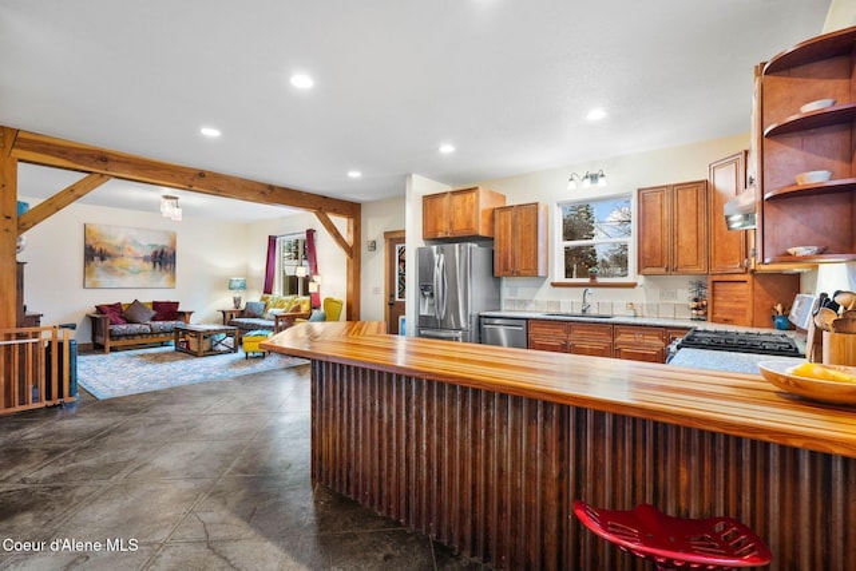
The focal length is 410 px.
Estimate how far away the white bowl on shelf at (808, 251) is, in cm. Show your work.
Endpoints: (786, 252), (826, 248)
Real size ≈ 15.5 cm
Size in the image = √((826 - 786)² + (252 - 248)²) = 40 px
Distance = focal length · real size / size in the image = 410 · 15.5 / 40 = 158.9 cm
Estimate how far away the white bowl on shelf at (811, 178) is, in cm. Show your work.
Endpoints: (795, 179), (831, 175)
Real size ≈ 13.6 cm
Size in the image = √((831 - 795)² + (179 - 175)²) = 36 px
Distance = focal length · real size / size in the image = 410 · 13.6 / 36 = 154.9 cm
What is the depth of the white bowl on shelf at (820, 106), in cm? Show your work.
Endpoints: (799, 109), (835, 101)
Real size ≈ 13.8 cm
Size in the image = √((835 - 799)² + (109 - 101)²) = 37 px
Distance = focal length · real size / size in the image = 410 · 13.8 / 37 = 152.9 cm
